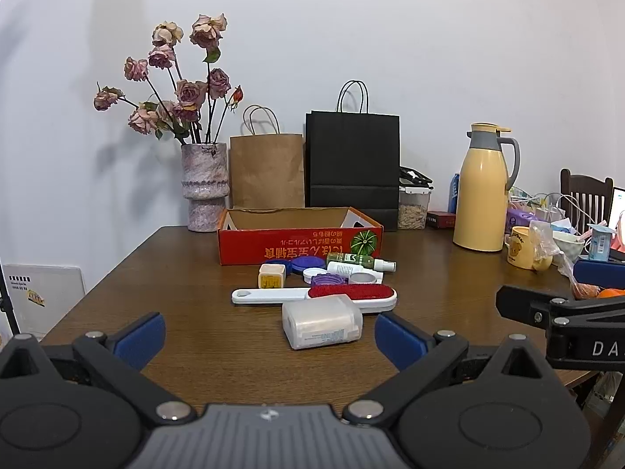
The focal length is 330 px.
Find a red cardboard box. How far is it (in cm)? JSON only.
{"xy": [251, 236], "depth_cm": 62.7}
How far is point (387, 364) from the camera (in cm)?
33.0
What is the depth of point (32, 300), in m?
1.056
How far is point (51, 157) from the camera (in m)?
0.937
